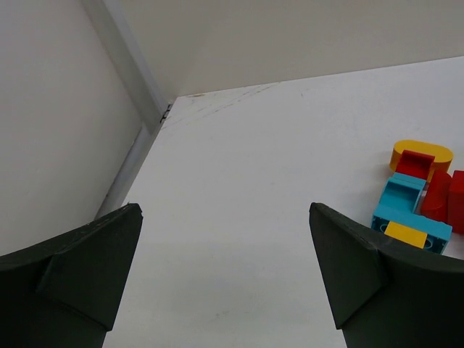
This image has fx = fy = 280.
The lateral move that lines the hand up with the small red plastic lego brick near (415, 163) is 210mm to the right.
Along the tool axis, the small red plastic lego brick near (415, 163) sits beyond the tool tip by 129mm.
